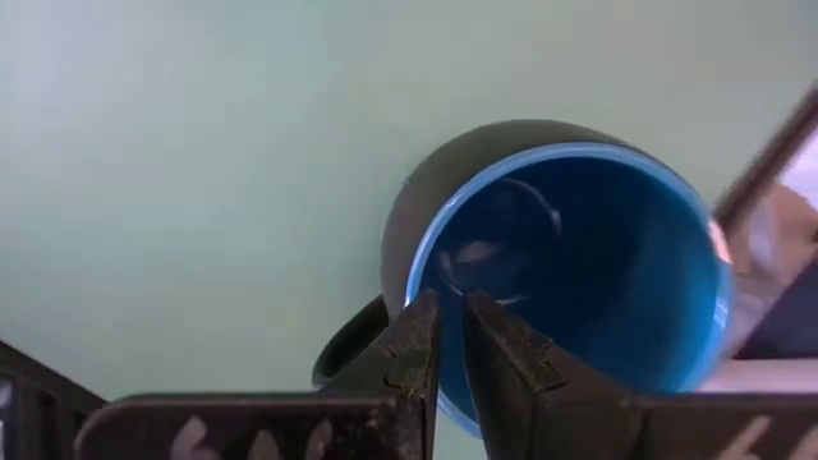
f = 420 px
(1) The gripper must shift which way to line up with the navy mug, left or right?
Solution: Right.
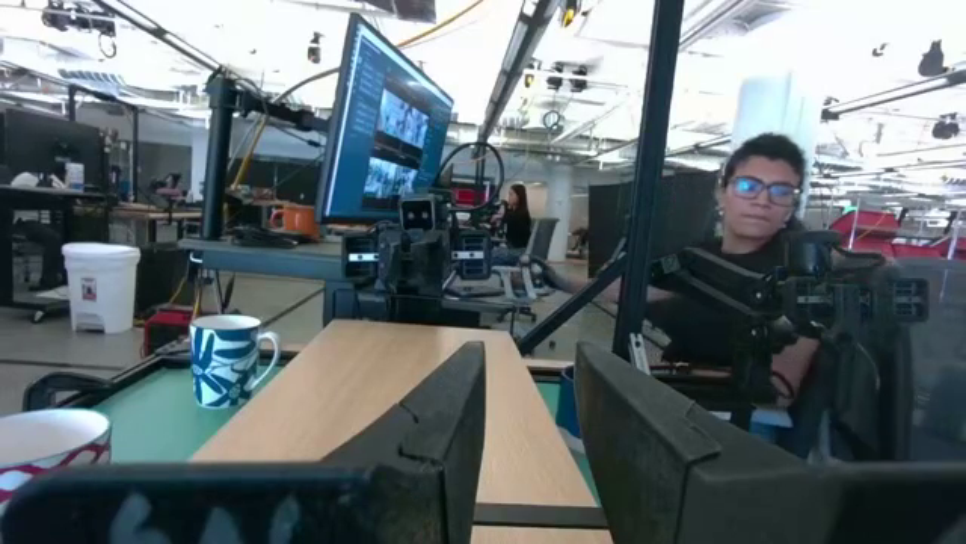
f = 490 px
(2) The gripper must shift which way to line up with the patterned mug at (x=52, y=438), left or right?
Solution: Left.
